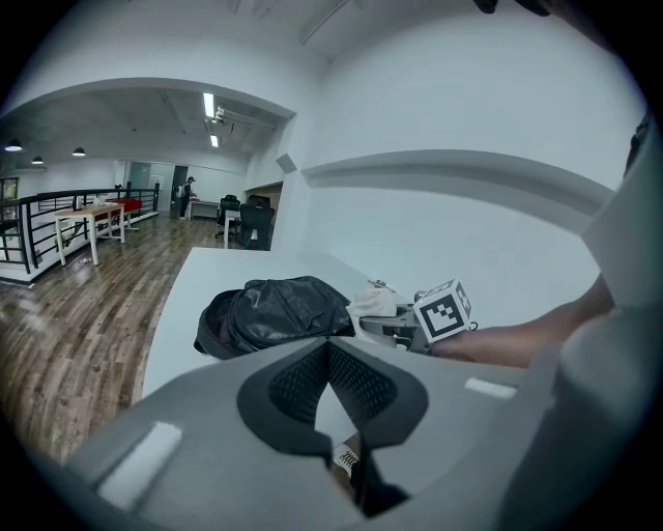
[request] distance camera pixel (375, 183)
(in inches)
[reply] 38.6
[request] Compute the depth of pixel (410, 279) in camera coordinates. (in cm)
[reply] 79.9
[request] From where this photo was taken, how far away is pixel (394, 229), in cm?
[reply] 88.4
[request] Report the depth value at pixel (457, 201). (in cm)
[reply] 59.5
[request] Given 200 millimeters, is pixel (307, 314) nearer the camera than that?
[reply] no
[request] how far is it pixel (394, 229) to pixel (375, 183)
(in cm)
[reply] 36.9
